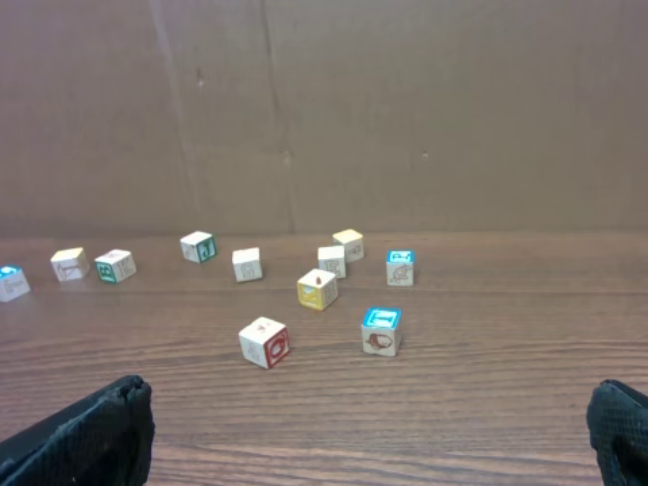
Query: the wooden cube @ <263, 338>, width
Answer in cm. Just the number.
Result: 4.5
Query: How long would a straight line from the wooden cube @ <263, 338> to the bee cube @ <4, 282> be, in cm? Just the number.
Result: 36.3
